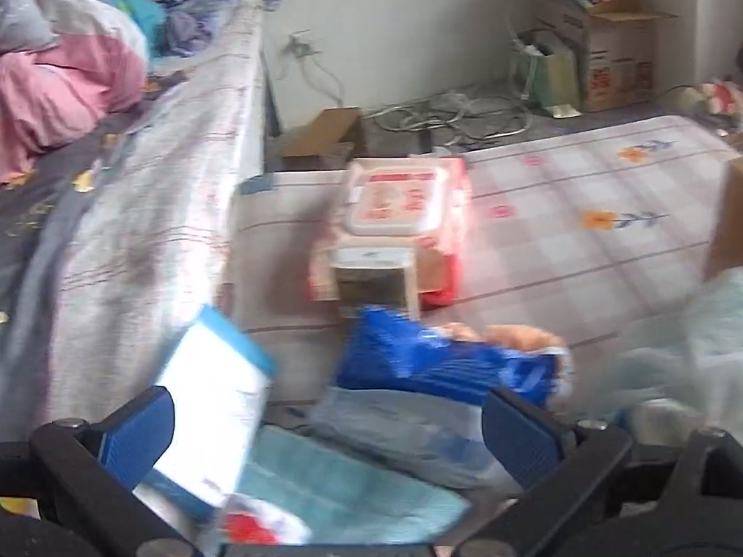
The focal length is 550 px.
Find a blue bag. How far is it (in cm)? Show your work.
Position in the image: (433, 360)
Opposite edges: (345, 345), (560, 382)
Size in pixels = √((560 - 345)² + (382 - 345)²) = 218 px
Real size ≈ 12.8 cm
Distance = focal length · real size / size in pixels = 550 · 12.8 / 218 = 32.3 cm
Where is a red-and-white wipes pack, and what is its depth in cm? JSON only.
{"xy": [400, 221], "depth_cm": 43.3}
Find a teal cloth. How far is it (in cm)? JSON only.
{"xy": [352, 492], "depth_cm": 29.0}
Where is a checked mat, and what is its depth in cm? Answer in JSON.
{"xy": [579, 221], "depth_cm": 47.7}
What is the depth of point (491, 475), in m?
0.273
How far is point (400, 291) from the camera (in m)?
0.371
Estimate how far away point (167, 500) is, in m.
0.276
